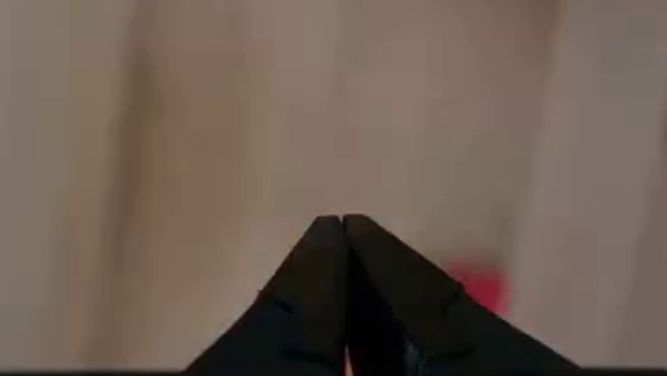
- How far apart, point to point, are the surface at (98, 195) and the surface at (120, 81), in centimetres? Reply in plain English.
- Roughly 3.7 cm in a straight line.
- is the camera less than 10 cm away from the surface at (98, 195)
- no
- Distance of the surface at (65, 246) from the lens, in centimetres? Reply in plain English.
- 18.4 cm from the camera.
- Could you estimate how far the surface at (109, 145) is from the camera, in centimetres? Reply in plain English.
- About 18.3 cm from the camera.
- Work out how far the surface at (457, 99) is from the surface at (109, 145). Answer in centimetres. Reply in plain English.
- It's about 11.5 cm.
- The surface at (506, 129) closer than 9 cm to the lens?
- no
- Is the separation between the surface at (457, 99) and the camera under 10 cm?
- no
- camera to the surface at (120, 81) distance pls
Answer in centimetres. Reply in plain English.
- I'd estimate 18.1 cm.
